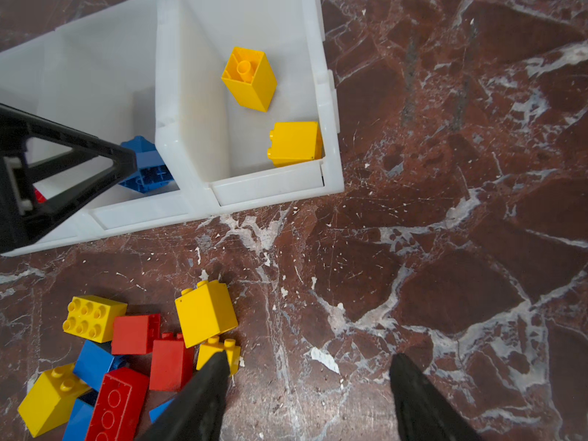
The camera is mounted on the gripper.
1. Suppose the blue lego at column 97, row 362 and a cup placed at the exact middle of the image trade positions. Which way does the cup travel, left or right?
left
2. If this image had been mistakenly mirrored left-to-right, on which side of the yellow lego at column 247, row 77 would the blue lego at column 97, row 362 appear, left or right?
right
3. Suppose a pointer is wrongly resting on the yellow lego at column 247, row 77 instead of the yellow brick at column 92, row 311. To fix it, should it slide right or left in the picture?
left
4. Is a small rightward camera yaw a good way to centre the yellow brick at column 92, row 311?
no
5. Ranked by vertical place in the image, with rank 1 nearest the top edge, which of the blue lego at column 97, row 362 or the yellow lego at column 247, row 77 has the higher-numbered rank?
the blue lego
